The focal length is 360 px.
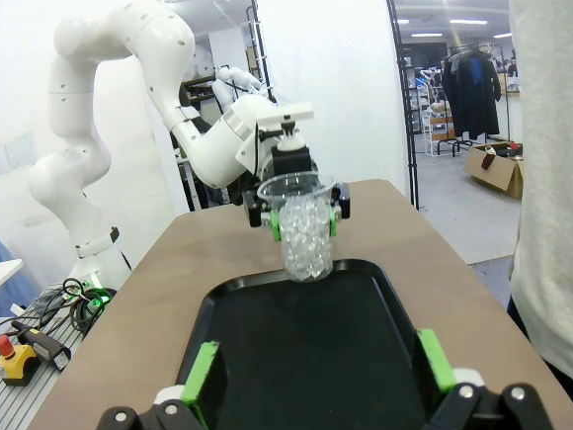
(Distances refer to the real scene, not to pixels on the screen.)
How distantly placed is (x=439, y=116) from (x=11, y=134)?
5.013 metres

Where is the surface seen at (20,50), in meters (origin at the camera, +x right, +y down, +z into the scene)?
(-1.628, -1.036, 1.613)

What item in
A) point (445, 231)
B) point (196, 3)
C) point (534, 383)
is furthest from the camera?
point (196, 3)

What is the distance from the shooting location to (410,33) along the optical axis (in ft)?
14.976

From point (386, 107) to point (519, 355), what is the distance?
90.70 inches

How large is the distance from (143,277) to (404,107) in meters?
2.211

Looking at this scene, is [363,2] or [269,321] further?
[363,2]

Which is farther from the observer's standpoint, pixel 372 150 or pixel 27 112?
pixel 372 150

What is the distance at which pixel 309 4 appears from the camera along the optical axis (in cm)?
214.9

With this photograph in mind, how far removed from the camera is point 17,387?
1.731 ft

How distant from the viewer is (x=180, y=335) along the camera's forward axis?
17.42 inches

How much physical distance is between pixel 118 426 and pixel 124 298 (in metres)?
0.563

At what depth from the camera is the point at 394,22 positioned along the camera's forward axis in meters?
2.148

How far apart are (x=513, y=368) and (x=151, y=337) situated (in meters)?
0.437

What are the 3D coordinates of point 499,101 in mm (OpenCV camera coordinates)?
(2844, -1551, 4086)

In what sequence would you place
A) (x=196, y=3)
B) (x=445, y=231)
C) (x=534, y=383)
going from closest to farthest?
(x=534, y=383) < (x=445, y=231) < (x=196, y=3)

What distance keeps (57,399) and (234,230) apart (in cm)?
50.2

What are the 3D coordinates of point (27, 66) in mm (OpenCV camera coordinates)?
(-1571, -927, 1656)

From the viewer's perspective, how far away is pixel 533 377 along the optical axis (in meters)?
0.247

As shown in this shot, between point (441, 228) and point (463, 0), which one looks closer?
point (441, 228)

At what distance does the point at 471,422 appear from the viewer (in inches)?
3.17

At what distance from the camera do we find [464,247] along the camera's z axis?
2271 mm

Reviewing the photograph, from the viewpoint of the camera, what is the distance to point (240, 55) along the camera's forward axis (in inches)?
187.21
